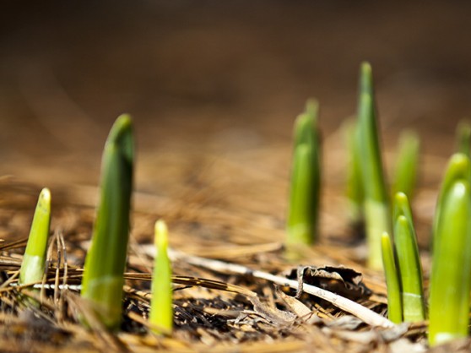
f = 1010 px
How wide should I open the fingers to get around the yellow-green sprout at (162,284)?
Around 6 millimeters
how wide would u say the pointed green tip at (37,241) is
Around 6 millimeters
Please, the length of the green leaf blade at (111,228)?
Around 61 millimeters
What size is the yellow-green sprout at (162,284) along its longest edge?
Around 34 millimeters
How long would the pointed green tip at (37,241) be if I held it up to a ruler?
Around 30 millimeters
